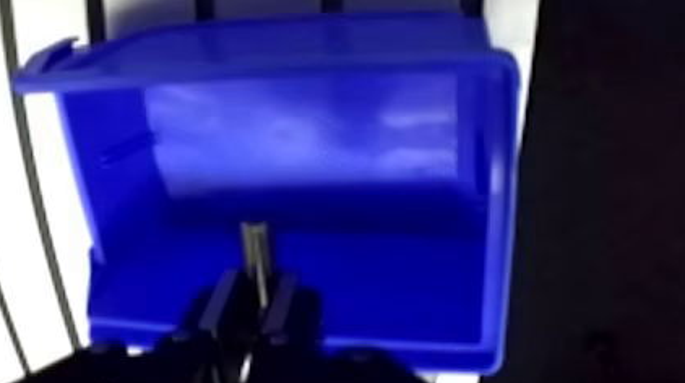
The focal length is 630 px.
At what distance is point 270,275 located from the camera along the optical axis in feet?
0.553

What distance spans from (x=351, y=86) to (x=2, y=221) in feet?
0.668

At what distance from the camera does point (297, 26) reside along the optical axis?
0.665ft

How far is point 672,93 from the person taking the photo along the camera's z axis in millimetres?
1052

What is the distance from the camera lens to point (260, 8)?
227 mm

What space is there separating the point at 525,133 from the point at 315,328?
1060 mm

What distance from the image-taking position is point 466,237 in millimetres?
244

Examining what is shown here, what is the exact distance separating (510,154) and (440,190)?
8.6 centimetres

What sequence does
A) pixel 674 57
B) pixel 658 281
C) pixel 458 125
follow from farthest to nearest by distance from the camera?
pixel 658 281 → pixel 674 57 → pixel 458 125

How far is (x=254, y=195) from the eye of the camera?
25.9 cm

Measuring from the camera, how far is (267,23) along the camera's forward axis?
0.217 metres

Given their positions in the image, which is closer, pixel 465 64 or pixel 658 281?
pixel 465 64

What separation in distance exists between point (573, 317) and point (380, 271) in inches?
48.03

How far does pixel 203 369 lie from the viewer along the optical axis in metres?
0.124

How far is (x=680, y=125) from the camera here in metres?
1.076

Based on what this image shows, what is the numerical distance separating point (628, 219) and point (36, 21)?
3.922ft

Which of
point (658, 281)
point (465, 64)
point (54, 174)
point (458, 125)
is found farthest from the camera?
point (658, 281)

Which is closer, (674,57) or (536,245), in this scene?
(674,57)

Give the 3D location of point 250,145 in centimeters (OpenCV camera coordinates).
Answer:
(-3.7, -1.9, 25.0)

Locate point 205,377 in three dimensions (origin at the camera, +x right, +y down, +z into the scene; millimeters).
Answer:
(-29, 38, 124)

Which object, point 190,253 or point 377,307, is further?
point 190,253

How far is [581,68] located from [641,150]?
21.1 centimetres

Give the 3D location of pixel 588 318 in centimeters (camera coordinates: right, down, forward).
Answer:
(55.5, 28.4, 131.0)
